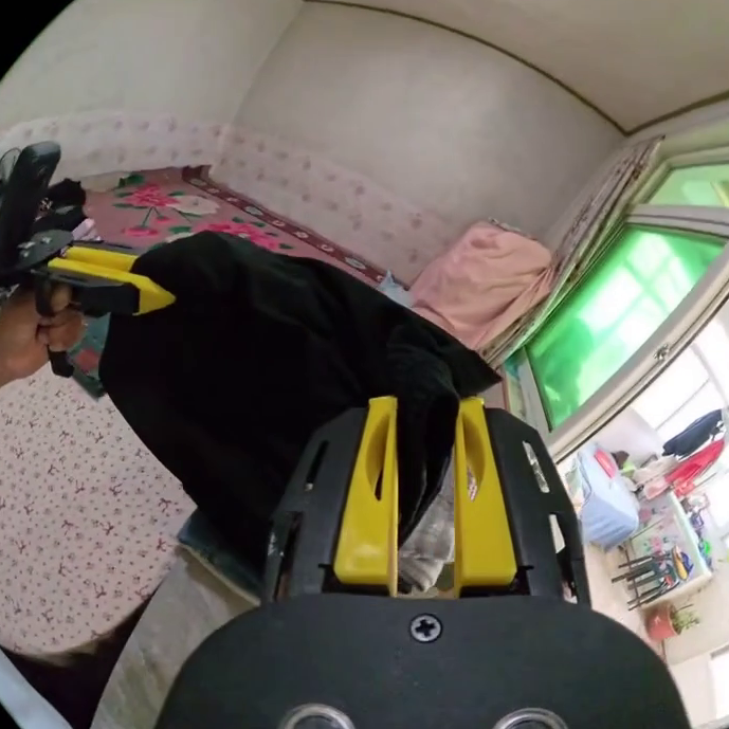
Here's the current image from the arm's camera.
In camera coordinates, the point at column 607, row 221 has a depth of 1.16 m.
Along the camera's viewing axis, the point at column 533, row 146 is 1.62 m out.
The distance between the lens and the point at column 577, row 266 is 1.29 m.
The point at column 517, row 561 is at a depth of 0.05 m.
Seen from the camera, the point at column 387, row 161 lies at a depth of 2.02 m.
The point at column 485, row 181 has a depth from the camera of 1.87 m.
